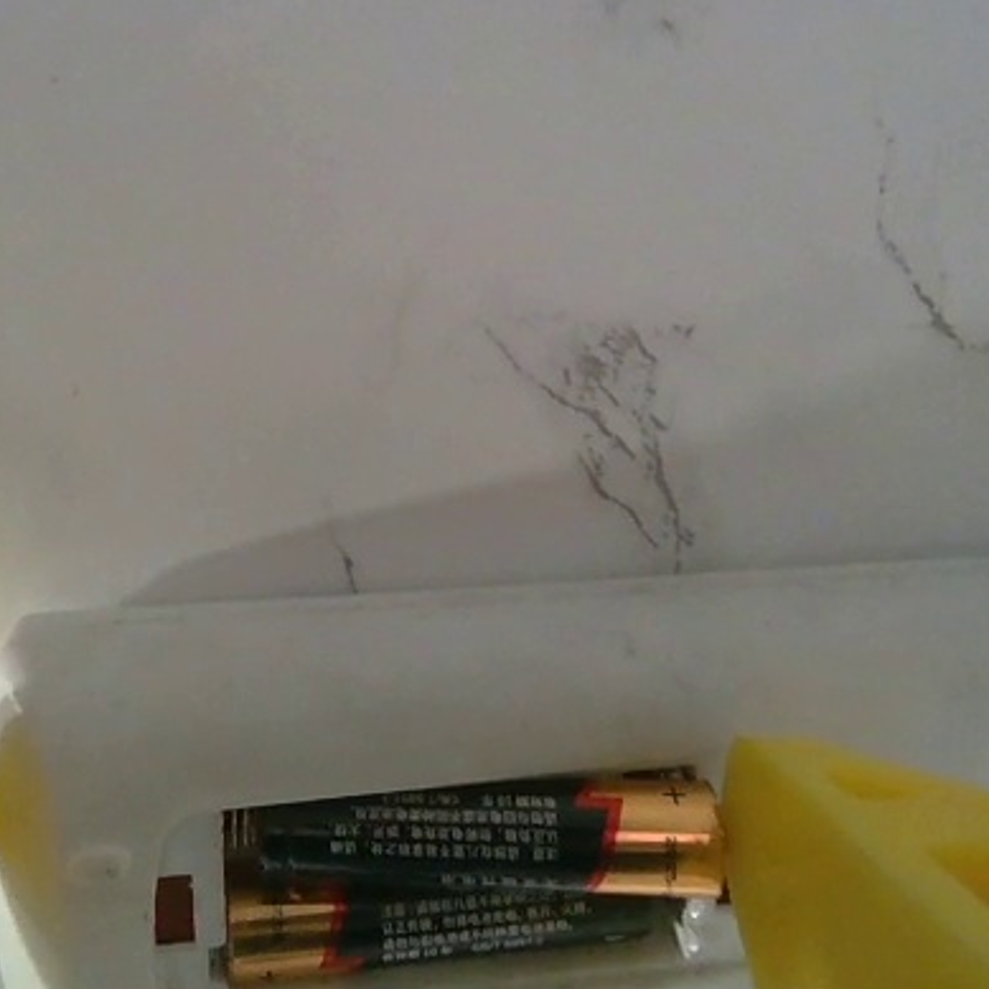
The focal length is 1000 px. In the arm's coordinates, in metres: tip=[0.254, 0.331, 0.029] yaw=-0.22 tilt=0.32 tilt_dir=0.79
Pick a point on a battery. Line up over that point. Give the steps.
Battery: pixel (303, 931)
Spot straight below the gripper: (356, 780)
Gap right in the image ≈ -0.005 m
Gap up in the image ≈ -0.013 m
Image right, in the arm's axes = (cos(yaw), sin(yaw)) = (cos(-0.22), sin(-0.22)) = (0.976, -0.218)
Image up, in the arm's axes = (-sin(yaw), cos(yaw)) = (0.218, 0.976)
Move = gap right * image right + gap up * image up = -0.005 * (0.976, -0.218) + (-0.013) * (0.218, 0.976) = (-0.008, -0.012) m
New position = tip + move = (0.254, 0.331) + (-0.008, -0.012) = (0.246, 0.319) m
Distance to move = sqrt((-0.008)^2 + (-0.012)^2) = 0.014 m
Already lined up (within 0.02 m)? 0.014 < 0.02, so yes
